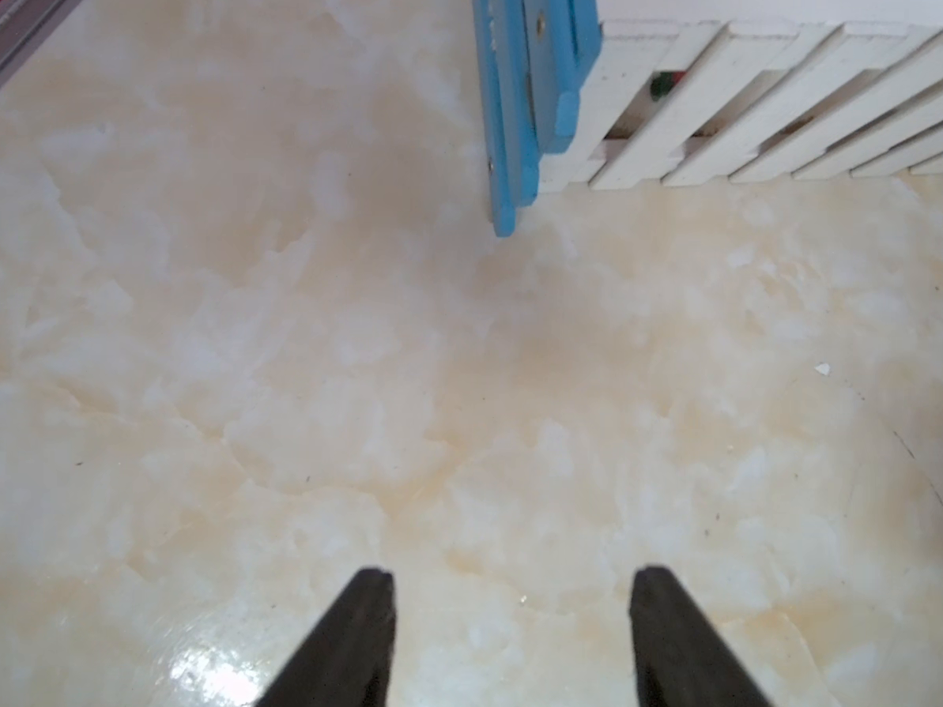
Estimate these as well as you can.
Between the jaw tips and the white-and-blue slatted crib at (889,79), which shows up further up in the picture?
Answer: the white-and-blue slatted crib at (889,79)
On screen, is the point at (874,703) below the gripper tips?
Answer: yes
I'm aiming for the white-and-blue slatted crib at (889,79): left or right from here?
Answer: right
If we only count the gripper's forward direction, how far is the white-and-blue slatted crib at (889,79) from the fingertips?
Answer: 4.2in
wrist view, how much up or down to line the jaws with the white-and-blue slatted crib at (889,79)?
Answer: up by 2.8in
